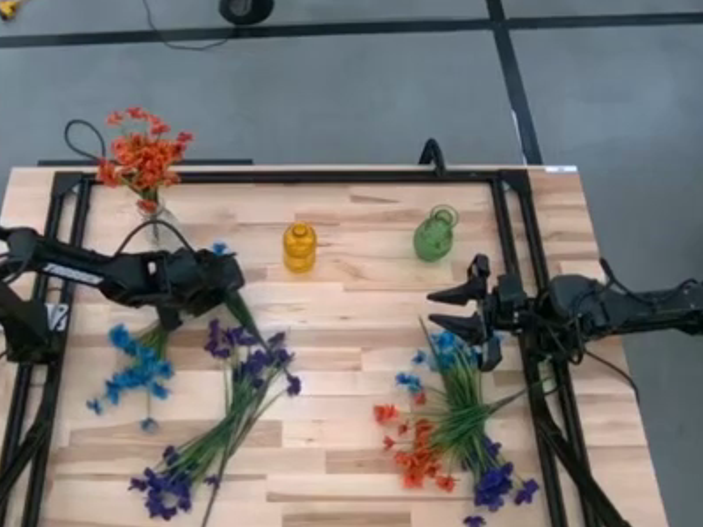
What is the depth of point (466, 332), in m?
0.862
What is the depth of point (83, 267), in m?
0.771
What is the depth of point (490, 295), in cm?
86.9
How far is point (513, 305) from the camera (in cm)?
78.8
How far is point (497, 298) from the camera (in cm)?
85.1
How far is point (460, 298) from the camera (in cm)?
89.5
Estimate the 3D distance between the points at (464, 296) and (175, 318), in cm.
50.1
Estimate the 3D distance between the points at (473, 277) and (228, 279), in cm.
40.3
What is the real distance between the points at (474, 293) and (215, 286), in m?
0.437
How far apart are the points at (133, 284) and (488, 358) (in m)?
0.527
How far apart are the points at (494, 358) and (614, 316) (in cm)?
21.1
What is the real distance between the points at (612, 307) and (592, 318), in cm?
5.3
